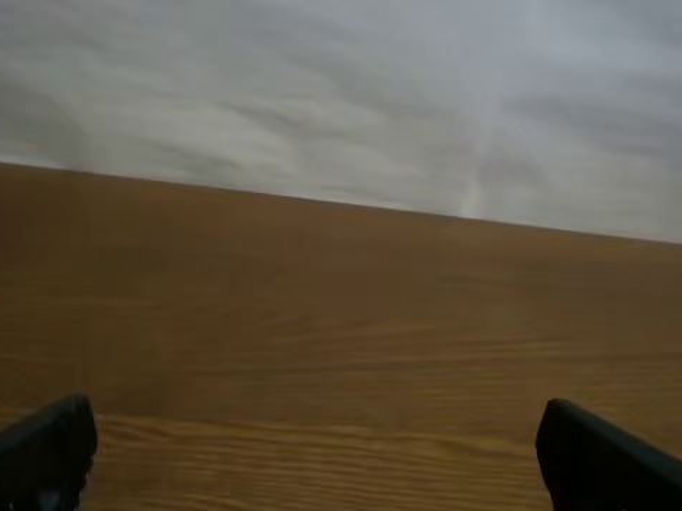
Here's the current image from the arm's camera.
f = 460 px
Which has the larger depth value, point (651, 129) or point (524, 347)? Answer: Point (651, 129) is the farther one.
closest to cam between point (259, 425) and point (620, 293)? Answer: Point (259, 425) is closest.
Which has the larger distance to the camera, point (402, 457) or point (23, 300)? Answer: That would be point (23, 300).
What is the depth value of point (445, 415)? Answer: It's roughly 33.8 centimeters from the lens.
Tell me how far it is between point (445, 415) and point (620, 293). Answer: Approximately 34.1 centimeters.
